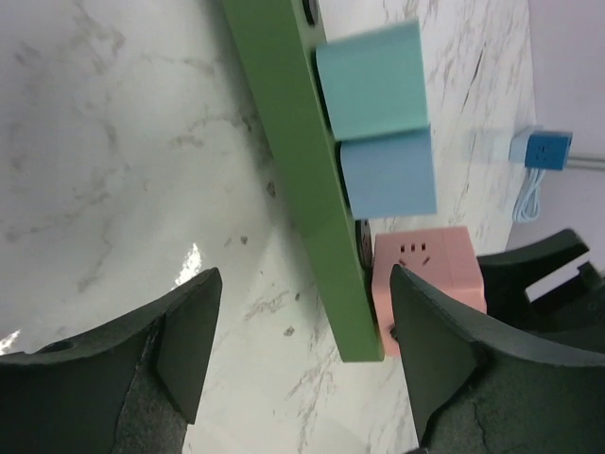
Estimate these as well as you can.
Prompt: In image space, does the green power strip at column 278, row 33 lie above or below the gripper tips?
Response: Above

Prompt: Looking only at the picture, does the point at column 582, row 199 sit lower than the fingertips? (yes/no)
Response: No

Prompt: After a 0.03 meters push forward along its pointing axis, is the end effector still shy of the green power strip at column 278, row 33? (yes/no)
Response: Yes

